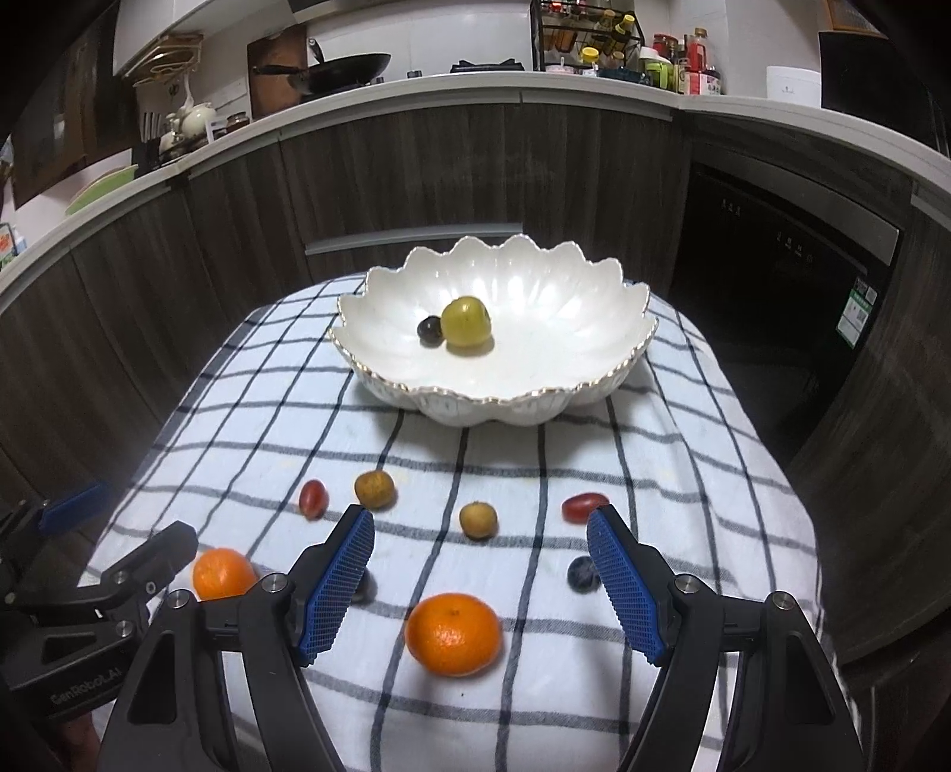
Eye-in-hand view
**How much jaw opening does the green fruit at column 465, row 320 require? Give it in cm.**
4cm

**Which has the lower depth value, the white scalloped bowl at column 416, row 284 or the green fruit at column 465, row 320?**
The green fruit

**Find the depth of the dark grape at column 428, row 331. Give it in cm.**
34cm

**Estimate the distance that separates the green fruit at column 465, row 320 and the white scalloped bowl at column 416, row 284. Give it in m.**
0.11m

